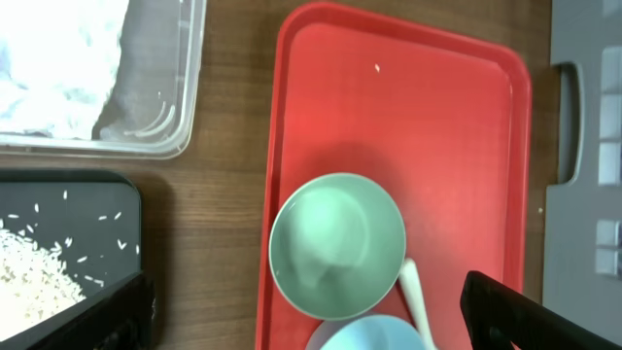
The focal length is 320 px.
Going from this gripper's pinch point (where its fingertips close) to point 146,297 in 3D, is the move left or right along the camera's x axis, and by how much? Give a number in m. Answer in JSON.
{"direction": "left", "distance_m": 0.047}

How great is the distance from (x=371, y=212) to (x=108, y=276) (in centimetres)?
23.2

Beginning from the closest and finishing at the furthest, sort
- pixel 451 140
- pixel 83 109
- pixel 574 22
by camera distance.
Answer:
pixel 83 109 < pixel 451 140 < pixel 574 22

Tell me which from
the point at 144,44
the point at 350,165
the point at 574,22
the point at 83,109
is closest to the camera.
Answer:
the point at 83,109

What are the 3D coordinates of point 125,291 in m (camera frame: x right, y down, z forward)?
(-0.048, 0.030, 0.080)

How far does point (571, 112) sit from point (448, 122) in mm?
172

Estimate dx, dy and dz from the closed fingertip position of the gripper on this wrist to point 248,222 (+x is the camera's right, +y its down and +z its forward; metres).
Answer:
(-0.056, 0.008, 0.189)

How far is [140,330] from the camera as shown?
87 millimetres

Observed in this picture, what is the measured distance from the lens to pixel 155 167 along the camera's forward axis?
0.860 feet

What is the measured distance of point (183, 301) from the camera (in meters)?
0.267

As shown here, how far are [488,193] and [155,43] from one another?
14.56 inches

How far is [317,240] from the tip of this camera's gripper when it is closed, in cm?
20.2

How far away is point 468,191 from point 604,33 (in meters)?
0.225

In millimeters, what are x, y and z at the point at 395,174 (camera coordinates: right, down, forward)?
(86, -1, 324)

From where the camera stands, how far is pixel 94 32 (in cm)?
23.2

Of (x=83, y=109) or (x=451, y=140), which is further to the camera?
(x=451, y=140)

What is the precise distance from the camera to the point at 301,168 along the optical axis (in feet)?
0.970

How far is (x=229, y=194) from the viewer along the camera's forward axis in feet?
0.917

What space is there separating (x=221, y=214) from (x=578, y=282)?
1.285 ft

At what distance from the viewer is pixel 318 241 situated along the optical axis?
0.295m

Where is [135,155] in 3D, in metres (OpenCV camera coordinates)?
(-0.144, -0.017, 0.257)

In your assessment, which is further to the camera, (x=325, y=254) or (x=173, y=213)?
(x=325, y=254)

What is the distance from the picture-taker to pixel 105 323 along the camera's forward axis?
0.073 m

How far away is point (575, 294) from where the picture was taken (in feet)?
1.142

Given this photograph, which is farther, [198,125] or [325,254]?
[325,254]

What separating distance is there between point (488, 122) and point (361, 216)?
0.190 meters

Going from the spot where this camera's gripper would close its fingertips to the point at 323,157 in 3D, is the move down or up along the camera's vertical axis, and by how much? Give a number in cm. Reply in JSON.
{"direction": "up", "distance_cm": 5.1}
